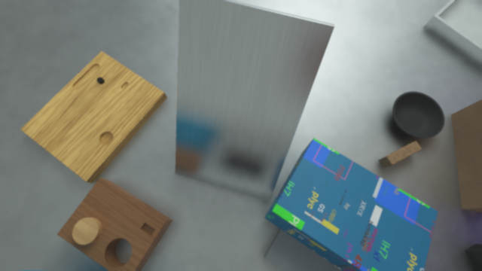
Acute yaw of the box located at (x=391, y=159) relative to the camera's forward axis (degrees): 62
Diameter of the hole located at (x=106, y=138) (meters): 0.021
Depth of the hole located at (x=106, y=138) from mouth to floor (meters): 0.007
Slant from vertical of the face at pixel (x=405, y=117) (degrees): 90
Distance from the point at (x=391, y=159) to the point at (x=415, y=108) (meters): 0.113
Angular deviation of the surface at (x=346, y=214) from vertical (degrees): 80
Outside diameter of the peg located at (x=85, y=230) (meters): 0.031
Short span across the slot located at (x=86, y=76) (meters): 0.014
